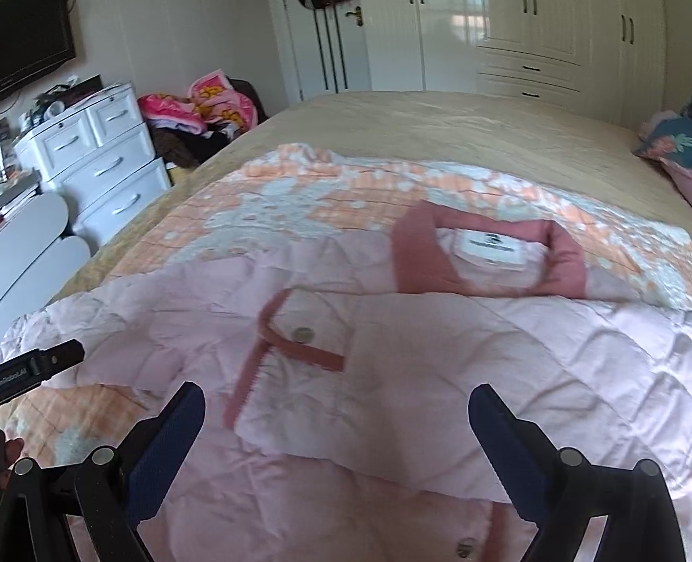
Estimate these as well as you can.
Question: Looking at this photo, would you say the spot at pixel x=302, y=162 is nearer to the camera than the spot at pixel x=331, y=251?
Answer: no

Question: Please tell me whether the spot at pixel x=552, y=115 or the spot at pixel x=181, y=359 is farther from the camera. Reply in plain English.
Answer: Of the spot at pixel x=552, y=115 and the spot at pixel x=181, y=359, the one farther from the camera is the spot at pixel x=552, y=115.

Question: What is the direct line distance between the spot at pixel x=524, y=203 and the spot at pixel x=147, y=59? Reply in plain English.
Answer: Taking depth into account, the spot at pixel x=524, y=203 and the spot at pixel x=147, y=59 are 82.7 inches apart.

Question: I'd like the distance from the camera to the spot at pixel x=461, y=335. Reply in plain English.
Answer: Along the camera's viewing axis, the spot at pixel x=461, y=335 is 9.4 inches out.

